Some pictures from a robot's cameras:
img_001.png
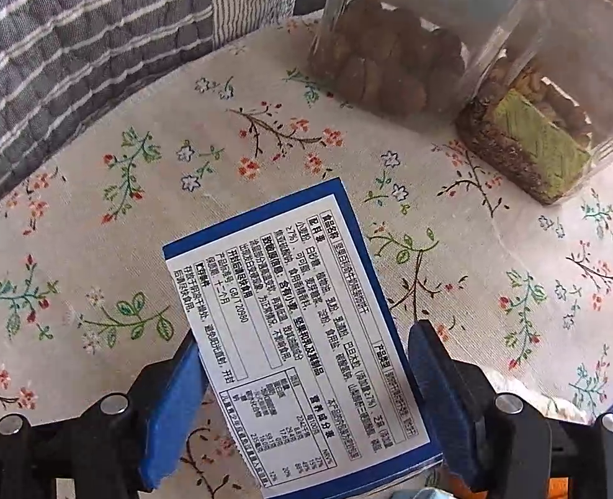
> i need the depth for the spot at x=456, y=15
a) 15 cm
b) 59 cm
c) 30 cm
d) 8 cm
a
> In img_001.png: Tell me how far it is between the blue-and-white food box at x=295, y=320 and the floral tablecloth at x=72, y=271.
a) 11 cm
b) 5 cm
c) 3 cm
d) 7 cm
a
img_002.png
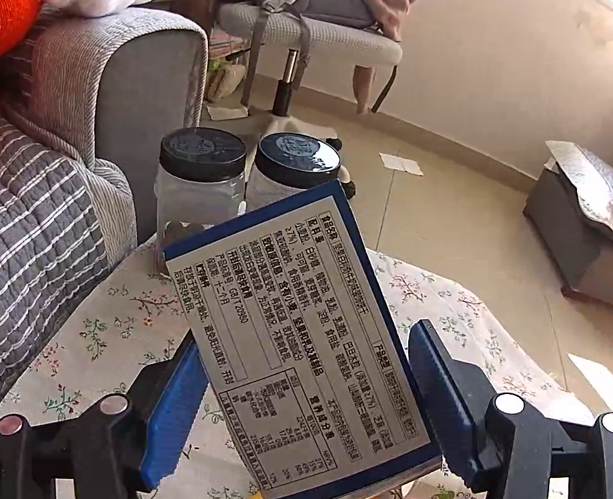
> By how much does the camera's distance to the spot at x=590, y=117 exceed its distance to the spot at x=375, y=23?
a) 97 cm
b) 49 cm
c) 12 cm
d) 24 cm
b
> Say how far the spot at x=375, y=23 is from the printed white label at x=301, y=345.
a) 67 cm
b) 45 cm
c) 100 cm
c
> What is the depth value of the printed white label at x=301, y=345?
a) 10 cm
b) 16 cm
a
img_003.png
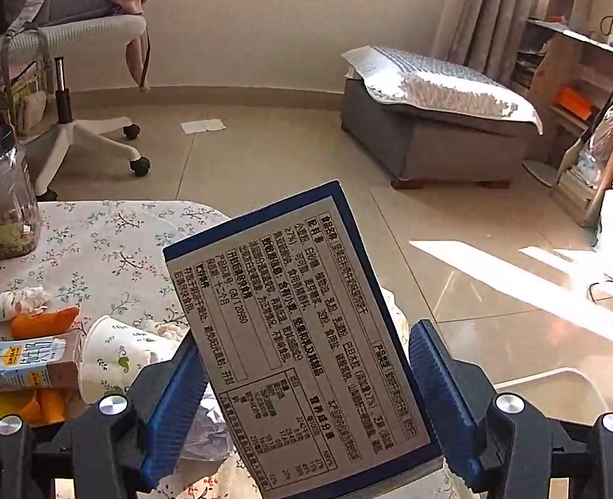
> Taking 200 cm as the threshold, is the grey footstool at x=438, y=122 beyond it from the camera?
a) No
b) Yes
a
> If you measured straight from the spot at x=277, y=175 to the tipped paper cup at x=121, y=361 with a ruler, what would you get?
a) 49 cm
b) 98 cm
b
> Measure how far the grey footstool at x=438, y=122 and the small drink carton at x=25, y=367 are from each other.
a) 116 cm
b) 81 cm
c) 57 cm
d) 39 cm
a
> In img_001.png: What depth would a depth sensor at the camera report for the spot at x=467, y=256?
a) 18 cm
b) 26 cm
a
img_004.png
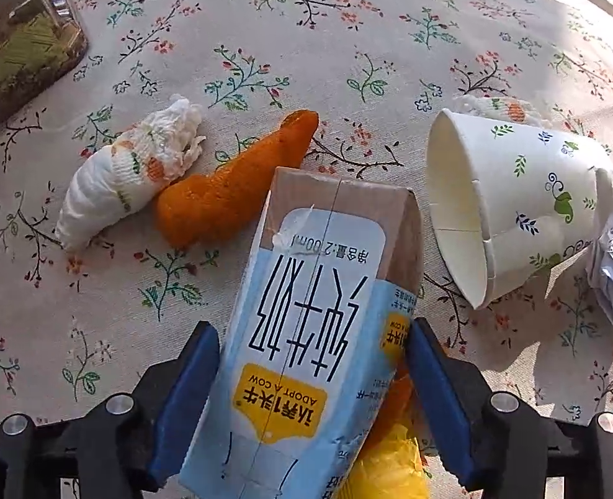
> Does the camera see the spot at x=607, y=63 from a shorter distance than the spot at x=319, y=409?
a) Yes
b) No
b
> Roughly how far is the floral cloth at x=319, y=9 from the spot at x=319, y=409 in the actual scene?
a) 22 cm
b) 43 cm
a
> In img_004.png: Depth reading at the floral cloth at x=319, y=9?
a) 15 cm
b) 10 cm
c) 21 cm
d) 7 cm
c
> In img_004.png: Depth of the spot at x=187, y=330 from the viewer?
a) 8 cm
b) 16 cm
b
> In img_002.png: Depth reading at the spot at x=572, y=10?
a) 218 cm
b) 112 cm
b
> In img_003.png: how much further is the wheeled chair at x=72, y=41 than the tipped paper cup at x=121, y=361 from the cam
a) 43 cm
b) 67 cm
a
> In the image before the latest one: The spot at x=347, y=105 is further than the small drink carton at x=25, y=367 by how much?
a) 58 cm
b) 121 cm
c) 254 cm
b
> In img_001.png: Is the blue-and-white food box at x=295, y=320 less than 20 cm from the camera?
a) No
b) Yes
b
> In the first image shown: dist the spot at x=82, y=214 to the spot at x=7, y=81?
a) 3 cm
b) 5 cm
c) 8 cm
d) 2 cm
c
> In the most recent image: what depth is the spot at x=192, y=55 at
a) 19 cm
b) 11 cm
a
